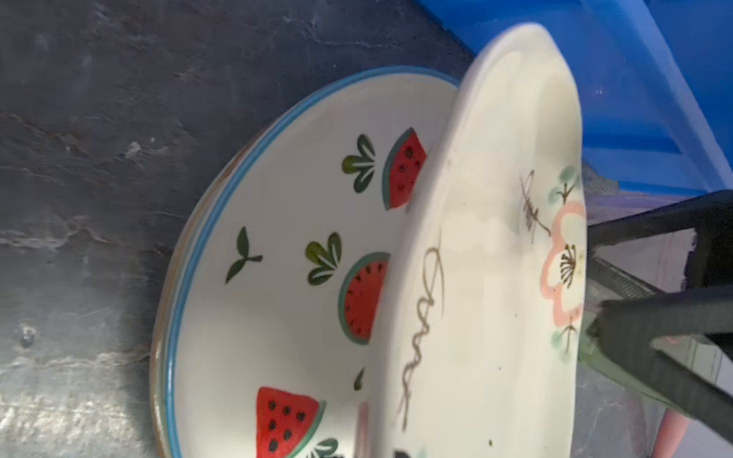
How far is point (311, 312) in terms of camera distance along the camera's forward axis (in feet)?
0.655

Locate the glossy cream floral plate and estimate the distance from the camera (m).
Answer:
(484, 308), 0.163 m

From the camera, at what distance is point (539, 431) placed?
214 mm

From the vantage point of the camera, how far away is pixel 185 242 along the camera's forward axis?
154 mm

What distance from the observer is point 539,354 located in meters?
0.212

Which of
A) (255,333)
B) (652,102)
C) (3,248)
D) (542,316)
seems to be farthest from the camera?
(652,102)

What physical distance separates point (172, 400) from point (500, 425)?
0.375ft

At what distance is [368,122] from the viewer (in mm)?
199

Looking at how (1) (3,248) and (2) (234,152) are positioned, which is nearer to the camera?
(1) (3,248)

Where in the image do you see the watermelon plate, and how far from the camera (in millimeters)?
(283, 323), 190 millimeters

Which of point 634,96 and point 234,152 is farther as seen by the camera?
point 634,96

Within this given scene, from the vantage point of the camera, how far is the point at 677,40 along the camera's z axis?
39.0 cm

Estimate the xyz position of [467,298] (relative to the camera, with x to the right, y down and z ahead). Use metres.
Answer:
(0.031, 0.019, 0.149)

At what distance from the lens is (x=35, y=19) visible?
0.458 feet

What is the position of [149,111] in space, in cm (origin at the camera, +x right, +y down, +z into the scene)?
(-7.5, -3.8, 16.6)

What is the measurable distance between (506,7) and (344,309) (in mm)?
144

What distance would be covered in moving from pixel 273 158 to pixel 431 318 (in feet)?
0.252

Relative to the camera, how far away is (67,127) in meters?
0.150

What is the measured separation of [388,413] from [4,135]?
5.35 inches
